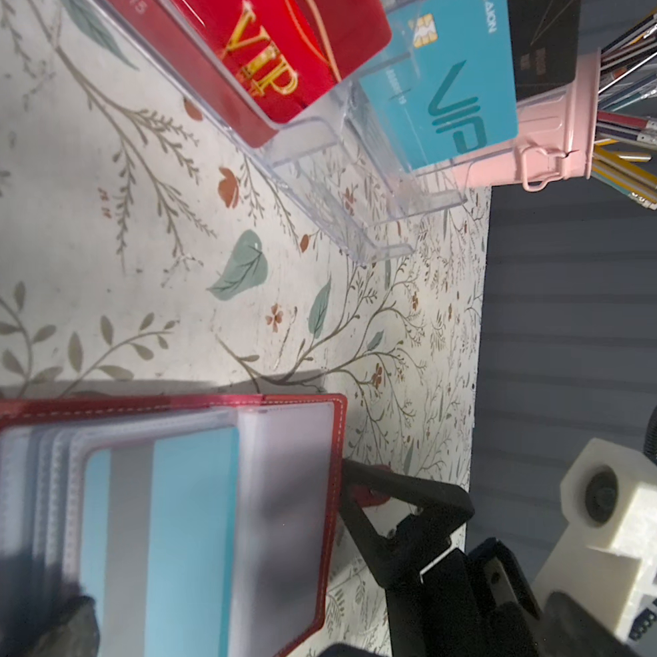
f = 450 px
Is a rightward move in the image the correct choice for getting from the teal VIP credit card seen at column 444, row 95 to the light-blue credit card seen at column 187, row 552?
=> no
A gripper sweeps horizontally across the image from the left edge to the right edge. Which does it pass first, the teal VIP credit card seen at column 444, row 95 or the light-blue credit card seen at column 187, row 552?
=> the light-blue credit card
